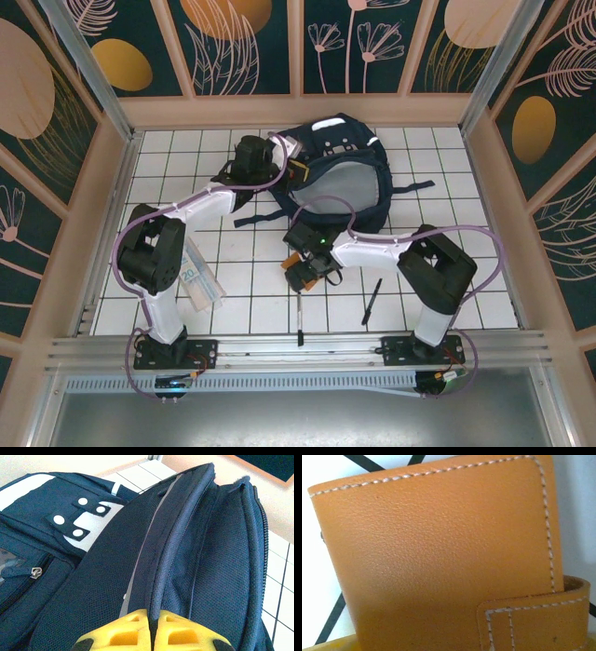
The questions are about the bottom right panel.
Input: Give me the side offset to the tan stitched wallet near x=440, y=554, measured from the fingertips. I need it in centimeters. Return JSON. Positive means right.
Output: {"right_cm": -1.0}
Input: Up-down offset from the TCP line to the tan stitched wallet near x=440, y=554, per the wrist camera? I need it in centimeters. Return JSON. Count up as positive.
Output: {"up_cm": 4.5}
